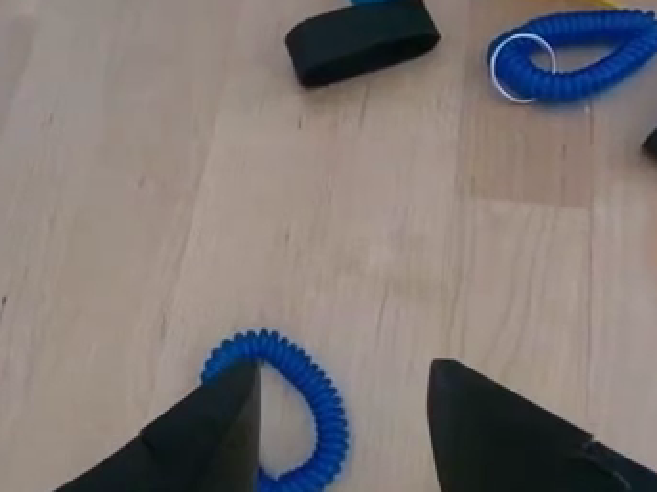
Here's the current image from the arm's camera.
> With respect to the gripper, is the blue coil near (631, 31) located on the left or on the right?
Right
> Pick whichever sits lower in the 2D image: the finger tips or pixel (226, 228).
The finger tips
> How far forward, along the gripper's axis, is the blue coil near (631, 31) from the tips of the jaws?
146 mm
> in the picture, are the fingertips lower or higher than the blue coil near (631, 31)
Lower
